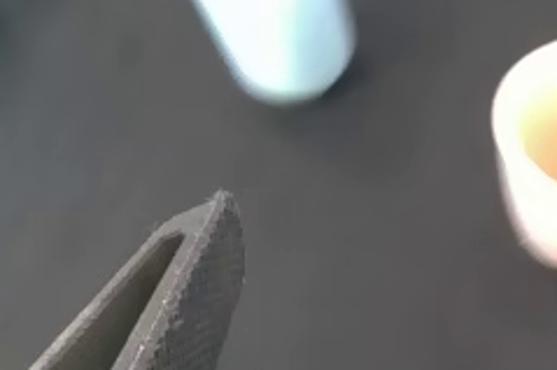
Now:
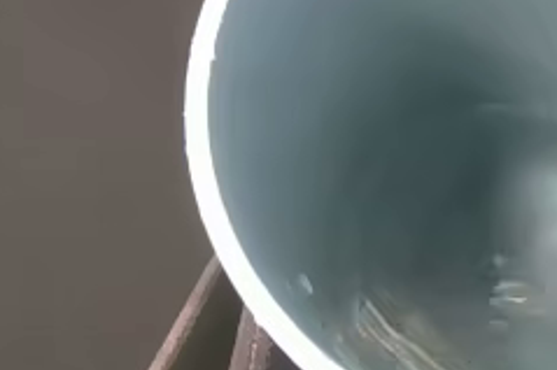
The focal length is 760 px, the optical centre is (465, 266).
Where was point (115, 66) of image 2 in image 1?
out of view
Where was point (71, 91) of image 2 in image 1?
out of view
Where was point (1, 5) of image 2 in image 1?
out of view
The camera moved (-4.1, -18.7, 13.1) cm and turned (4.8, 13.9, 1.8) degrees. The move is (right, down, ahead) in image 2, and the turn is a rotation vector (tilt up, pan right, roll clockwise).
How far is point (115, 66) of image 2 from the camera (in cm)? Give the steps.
In image 1: out of view, so can't triangulate
Estimated depth ≈ 38.1 cm
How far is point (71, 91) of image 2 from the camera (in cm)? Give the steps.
In image 1: out of view, so can't triangulate
Estimated depth ≈ 37.1 cm
